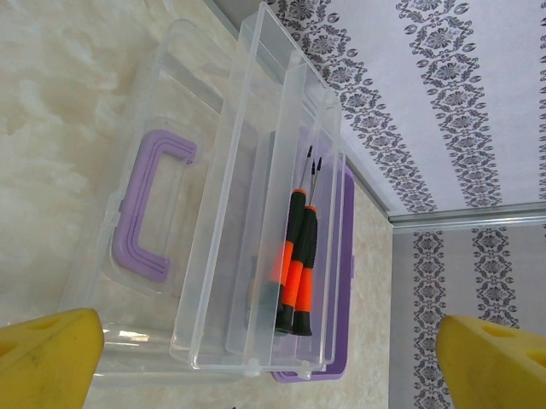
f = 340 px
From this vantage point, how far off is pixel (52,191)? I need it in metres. 0.227 metres.
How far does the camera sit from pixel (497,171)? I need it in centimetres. 64.7 centimetres.
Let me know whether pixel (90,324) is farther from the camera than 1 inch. Yes.
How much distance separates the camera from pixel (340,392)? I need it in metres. 0.529 metres.
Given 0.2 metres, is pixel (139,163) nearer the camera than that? No.
